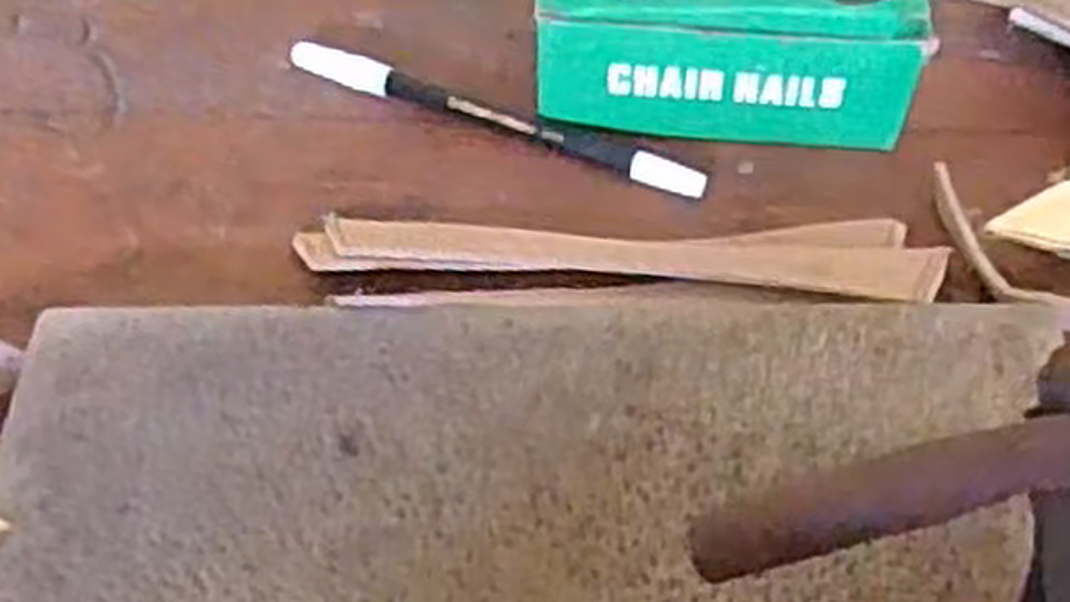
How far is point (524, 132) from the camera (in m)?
0.439
